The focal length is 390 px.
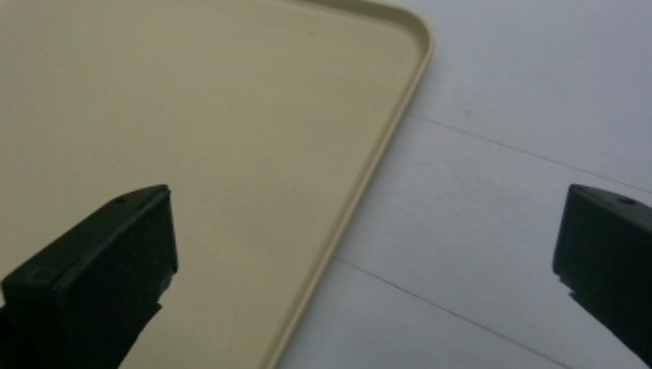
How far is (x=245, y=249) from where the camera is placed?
7.99 inches

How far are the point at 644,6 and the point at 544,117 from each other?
0.12 metres

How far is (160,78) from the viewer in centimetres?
26.4

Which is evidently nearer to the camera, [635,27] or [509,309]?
[509,309]

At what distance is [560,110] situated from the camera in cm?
22.0

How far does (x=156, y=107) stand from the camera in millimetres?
253

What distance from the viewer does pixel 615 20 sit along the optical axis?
0.799ft

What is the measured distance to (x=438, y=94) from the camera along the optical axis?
0.23 metres

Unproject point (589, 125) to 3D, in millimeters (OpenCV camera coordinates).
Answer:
(148, -33, 214)

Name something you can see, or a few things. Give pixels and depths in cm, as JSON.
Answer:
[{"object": "white tabletop", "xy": [528, 94], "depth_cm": 22.7}]

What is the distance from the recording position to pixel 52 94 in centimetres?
26.9

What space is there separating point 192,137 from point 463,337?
0.19 m

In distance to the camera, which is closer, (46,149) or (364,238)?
(364,238)

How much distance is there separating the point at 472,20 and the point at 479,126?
0.09 metres

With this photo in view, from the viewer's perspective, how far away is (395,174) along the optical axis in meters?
0.21

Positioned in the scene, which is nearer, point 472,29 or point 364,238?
point 364,238

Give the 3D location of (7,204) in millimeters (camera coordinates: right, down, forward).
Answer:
(-192, 12, 232)

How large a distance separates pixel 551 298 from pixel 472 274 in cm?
3.6
